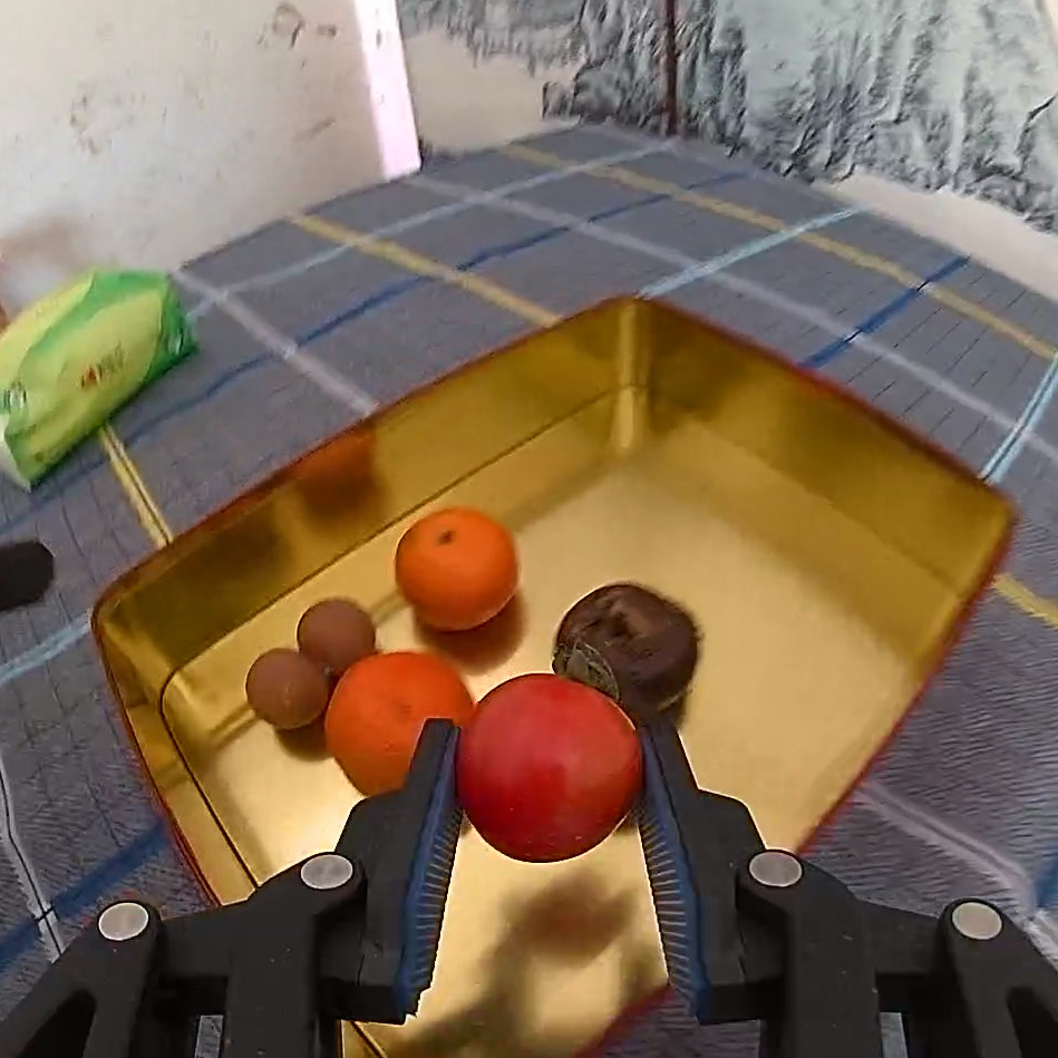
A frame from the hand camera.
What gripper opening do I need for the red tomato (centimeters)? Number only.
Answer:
3.0
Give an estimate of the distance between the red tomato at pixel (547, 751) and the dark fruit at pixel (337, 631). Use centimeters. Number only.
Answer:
11.3
